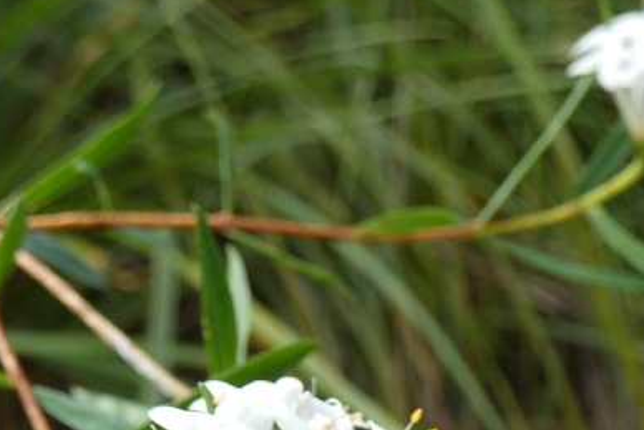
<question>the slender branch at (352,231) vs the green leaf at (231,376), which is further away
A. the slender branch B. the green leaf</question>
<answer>A.</answer>
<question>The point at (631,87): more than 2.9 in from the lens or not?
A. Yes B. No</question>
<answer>A.</answer>
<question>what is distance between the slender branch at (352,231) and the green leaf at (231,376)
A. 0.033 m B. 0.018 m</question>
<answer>A.</answer>
